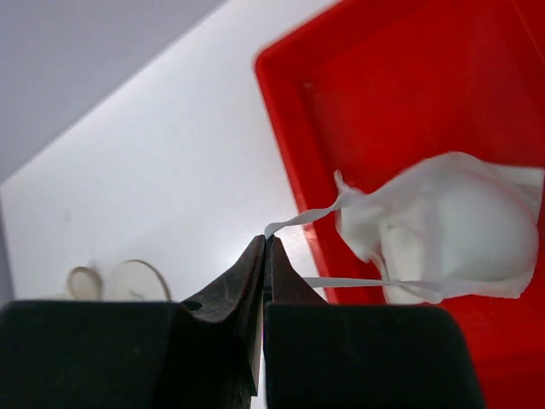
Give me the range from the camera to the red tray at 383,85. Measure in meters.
0.408m
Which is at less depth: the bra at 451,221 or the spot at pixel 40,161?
the bra at 451,221
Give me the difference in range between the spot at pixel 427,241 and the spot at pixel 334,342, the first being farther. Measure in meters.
0.312m
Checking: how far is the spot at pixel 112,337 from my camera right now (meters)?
0.032m
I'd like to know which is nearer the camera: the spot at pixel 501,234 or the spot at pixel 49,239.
the spot at pixel 501,234
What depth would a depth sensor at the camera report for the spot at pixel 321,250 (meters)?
0.359m
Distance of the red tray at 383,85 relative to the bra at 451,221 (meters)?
0.185m
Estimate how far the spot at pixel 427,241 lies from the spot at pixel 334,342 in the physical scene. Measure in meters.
0.346m
